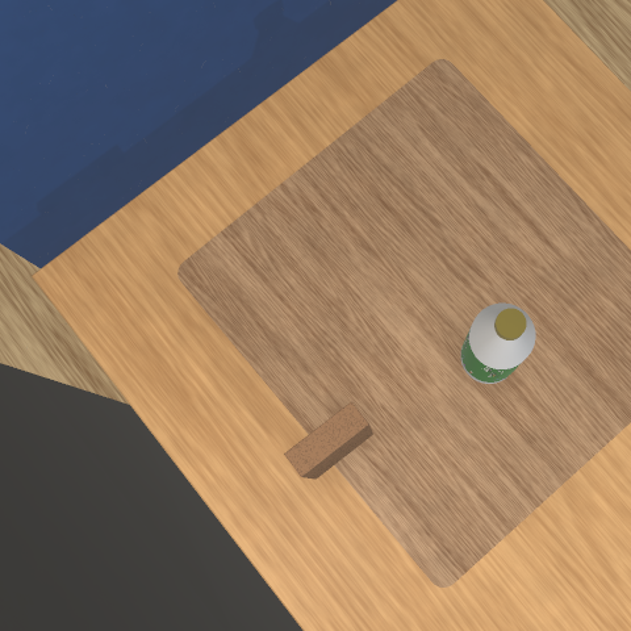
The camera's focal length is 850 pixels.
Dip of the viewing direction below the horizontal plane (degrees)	77
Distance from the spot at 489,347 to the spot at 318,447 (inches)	8
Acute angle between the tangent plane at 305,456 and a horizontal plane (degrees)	0
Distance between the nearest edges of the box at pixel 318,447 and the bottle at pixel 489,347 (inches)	5
